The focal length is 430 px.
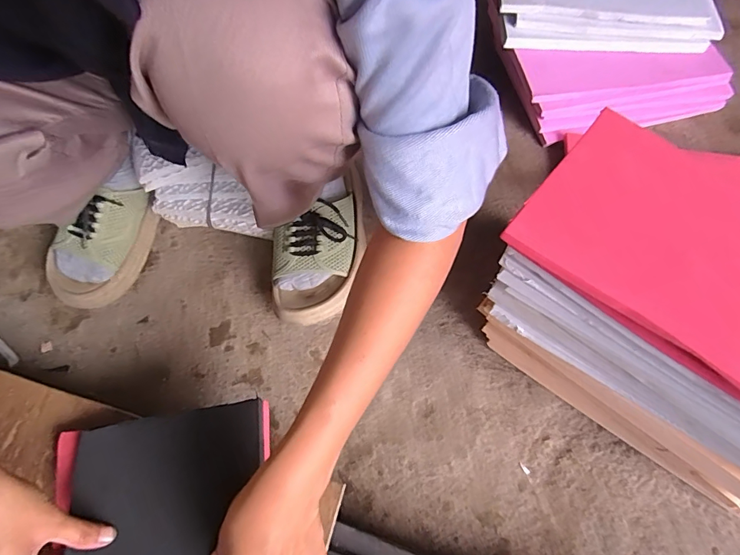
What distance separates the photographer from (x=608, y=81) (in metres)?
0.58

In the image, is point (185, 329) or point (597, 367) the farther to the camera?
point (185, 329)

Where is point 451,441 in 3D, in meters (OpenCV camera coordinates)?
(0.088, 0.173, 0.456)

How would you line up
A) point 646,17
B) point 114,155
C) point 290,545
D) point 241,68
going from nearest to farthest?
point 241,68 → point 290,545 → point 114,155 → point 646,17

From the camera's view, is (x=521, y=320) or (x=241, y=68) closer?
(x=241, y=68)

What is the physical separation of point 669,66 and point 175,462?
0.77 metres

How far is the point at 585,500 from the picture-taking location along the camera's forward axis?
17.00 inches

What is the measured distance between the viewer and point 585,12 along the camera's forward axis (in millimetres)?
567

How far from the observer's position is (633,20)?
56.5 centimetres

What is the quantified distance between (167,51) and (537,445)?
0.47m

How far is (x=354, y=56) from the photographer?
0.20 metres

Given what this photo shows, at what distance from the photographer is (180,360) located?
1.654 feet

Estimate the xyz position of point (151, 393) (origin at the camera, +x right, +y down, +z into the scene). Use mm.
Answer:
(-239, 127, 488)

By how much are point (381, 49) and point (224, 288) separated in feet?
1.35

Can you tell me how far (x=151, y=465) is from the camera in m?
0.39

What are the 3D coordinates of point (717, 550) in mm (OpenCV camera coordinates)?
(335, 262, 406)

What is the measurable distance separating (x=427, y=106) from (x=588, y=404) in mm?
361

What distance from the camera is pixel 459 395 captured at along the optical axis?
1.556 feet

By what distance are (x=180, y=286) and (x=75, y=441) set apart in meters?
0.20

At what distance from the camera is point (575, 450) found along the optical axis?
44.9cm

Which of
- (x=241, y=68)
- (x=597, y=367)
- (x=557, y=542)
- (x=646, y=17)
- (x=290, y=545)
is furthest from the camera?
(x=646, y=17)

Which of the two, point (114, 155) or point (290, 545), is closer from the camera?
point (290, 545)

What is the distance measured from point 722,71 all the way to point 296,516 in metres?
0.75
